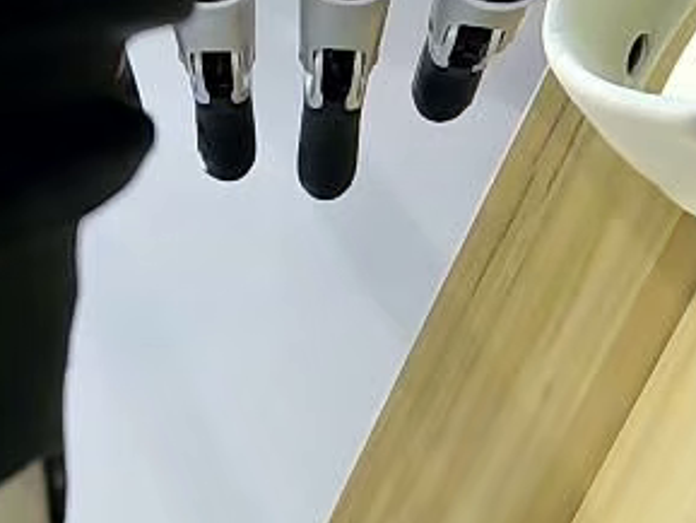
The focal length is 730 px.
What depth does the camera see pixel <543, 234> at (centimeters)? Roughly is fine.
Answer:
27cm
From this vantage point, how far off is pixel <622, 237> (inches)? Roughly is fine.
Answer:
10in
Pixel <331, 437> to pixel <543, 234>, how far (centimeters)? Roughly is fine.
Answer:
15cm
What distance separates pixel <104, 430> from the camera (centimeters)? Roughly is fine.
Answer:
38cm
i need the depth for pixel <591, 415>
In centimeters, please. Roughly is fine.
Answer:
27cm
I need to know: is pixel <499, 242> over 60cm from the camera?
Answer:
No
